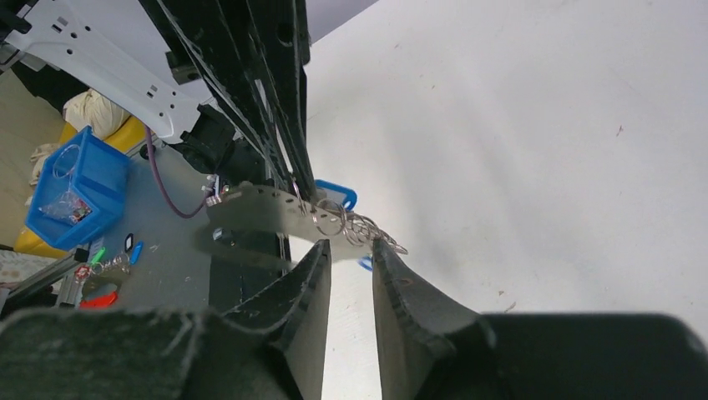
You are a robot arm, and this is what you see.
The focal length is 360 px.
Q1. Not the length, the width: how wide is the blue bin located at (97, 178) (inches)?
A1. Maybe 9.8 in.

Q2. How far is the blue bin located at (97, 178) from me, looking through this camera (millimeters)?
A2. About 782 mm.

